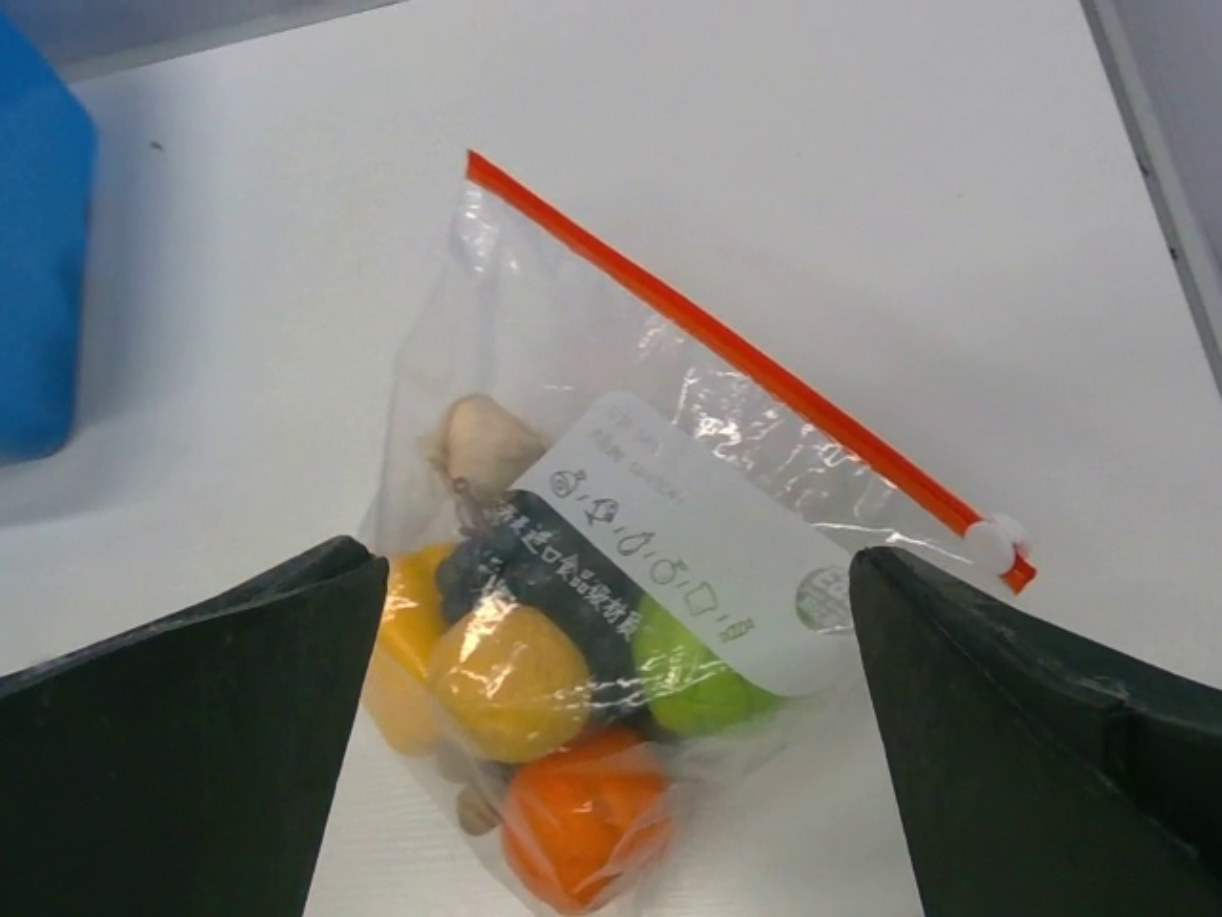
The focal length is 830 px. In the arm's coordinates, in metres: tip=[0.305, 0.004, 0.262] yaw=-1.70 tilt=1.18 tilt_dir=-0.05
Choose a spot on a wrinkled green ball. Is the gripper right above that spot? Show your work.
Wrinkled green ball: pixel (703, 698)
Where the gripper would land: (693, 627)
Gap right in the picture ~ 0.001 m
Gap up in the picture ~ -0.023 m
Picture right, in the arm's axes = (cos(yaw), sin(yaw)) = (cos(-1.70), sin(-1.70)) = (-0.129, -0.992)
Picture up, in the arm's axes = (-sin(yaw), cos(yaw)) = (0.992, -0.129)
Move = gap right * picture right + gap up * picture up = 0.001 * (-0.129, -0.992) + (-0.023) * (0.992, -0.129) = (-0.023, 0.002) m
Target = tip + move = (0.305, 0.004) + (-0.023, 0.002) = (0.282, 0.006) m
Distance to move = sqrt((-0.023)**2 + 0.002**2) = 0.023 m
Lined up (within 0.02 m)? 0.023 >= 0.02, so no
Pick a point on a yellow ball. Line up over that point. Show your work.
Yellow ball: pixel (506, 679)
Where the gripper would land: (693, 627)
Gap right in the picture ~ -0.067 m
Gap up in the picture ~ -0.017 m
Picture right, in the arm's axes = (cos(yaw), sin(yaw)) = (cos(-1.70), sin(-1.70)) = (-0.129, -0.992)
Picture up, in the arm's axes = (-sin(yaw), cos(yaw)) = (0.992, -0.129)
Move = gap right * picture right + gap up * picture up = -0.067 * (-0.129, -0.992) + (-0.017) * (0.992, -0.129) = (-0.008, 0.069) m
Target = tip + move = (0.305, 0.004) + (-0.008, 0.069) = (0.297, 0.073) m
Distance to move = sqrt((-0.008)**2 + 0.069**2) = 0.069 m
Already lined up (within 0.02 m)? 0.069 >= 0.02, so no
